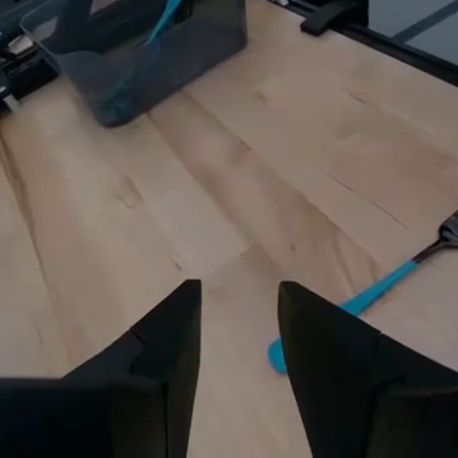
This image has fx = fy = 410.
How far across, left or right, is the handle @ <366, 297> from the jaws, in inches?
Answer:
3.0 inches right
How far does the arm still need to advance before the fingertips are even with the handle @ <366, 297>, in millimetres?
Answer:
Approximately 104 millimetres
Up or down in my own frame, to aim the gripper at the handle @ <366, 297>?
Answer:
Down
